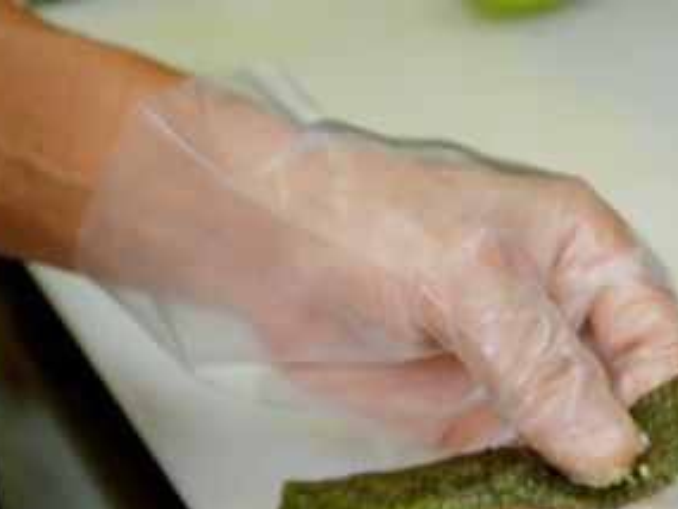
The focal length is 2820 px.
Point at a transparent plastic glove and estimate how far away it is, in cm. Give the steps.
Location: (391, 281)
Endpoints: (110, 162), (643, 391)
Apparent size = sqrt((643 - 110)^2 + (391 - 162)^2) = 580 px
Physical size ≈ 15.9 cm
Distance from the camera = focal length * physical size / apparent size = 2820 * 15.9 / 580 = 77.3 cm
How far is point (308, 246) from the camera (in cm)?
77.3
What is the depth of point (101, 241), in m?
0.803
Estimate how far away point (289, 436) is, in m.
0.811
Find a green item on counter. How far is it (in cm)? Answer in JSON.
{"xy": [672, 415], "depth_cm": 72.7}
